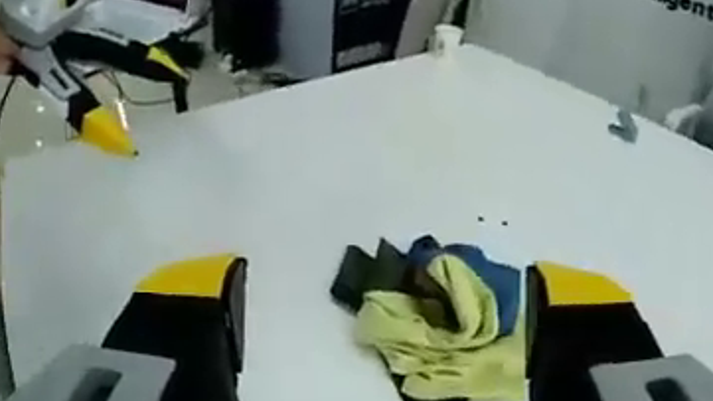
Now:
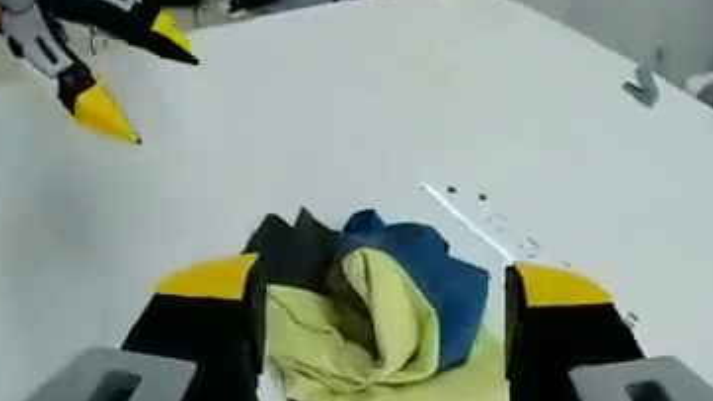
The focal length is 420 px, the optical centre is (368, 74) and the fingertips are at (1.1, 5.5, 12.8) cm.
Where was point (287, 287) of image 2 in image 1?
[383, 291]
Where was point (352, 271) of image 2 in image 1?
[436, 272]
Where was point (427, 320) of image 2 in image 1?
[487, 300]
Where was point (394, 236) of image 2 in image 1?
[452, 251]
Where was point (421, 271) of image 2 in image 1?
[479, 269]
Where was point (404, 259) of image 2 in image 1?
[467, 261]
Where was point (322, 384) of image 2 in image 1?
[417, 357]
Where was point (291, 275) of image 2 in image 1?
[387, 282]
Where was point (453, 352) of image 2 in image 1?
[506, 321]
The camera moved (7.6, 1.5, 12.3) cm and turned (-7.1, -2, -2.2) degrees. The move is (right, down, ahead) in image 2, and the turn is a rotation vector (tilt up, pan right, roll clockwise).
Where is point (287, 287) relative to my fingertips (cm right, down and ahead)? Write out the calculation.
Same point in image 1: (383, 291)
Lens distortion: too large to triangulate
Depth by eye ≈ 26.0 cm
Right of the camera ≈ -5.6 cm
Down from the camera ≈ 14.8 cm
Offset = (right, down, depth) - fingertips = (-5.6, 14.8, 26.0) - (1.1, 5.5, 12.8) = (-6.7, 9.3, 13.2) cm
Between the fingers? no
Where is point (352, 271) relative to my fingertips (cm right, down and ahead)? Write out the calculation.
Same point in image 1: (436, 272)
Lens distortion: too large to triangulate
Depth by eye ≈ 23.8 cm
Right of the camera ≈ -1.0 cm
Down from the camera ≈ 12.1 cm
Offset = (right, down, depth) - fingertips = (-1.0, 12.1, 23.8) - (1.1, 5.5, 12.8) = (-2.1, 6.6, 11.0) cm
Between the fingers? no
